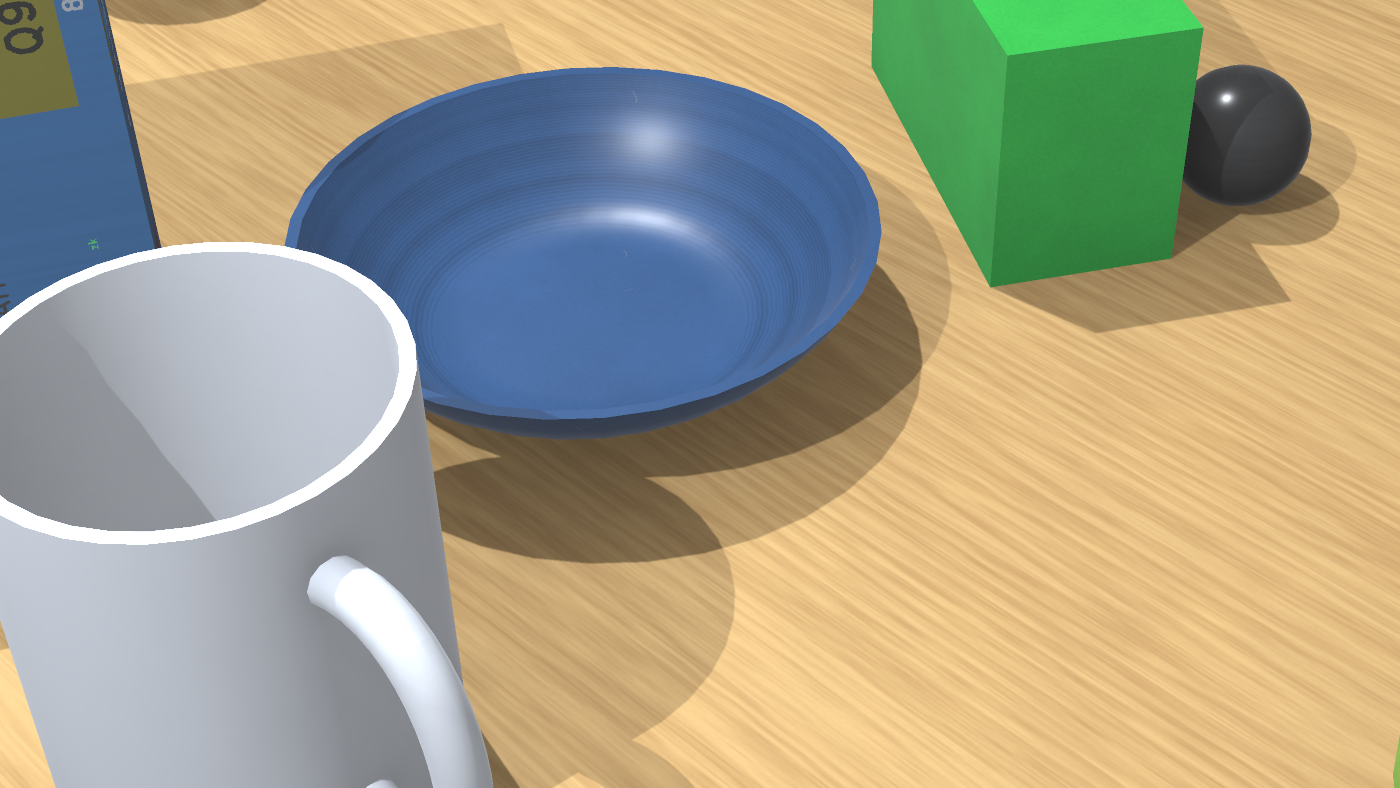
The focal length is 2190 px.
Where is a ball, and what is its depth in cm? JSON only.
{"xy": [1245, 136], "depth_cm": 55.9}
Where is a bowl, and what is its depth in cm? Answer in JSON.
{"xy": [599, 244], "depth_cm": 57.3}
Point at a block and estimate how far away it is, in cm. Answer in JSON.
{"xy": [1047, 123], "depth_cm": 53.2}
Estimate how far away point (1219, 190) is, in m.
0.569
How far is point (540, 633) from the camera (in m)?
0.472
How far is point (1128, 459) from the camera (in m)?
0.509
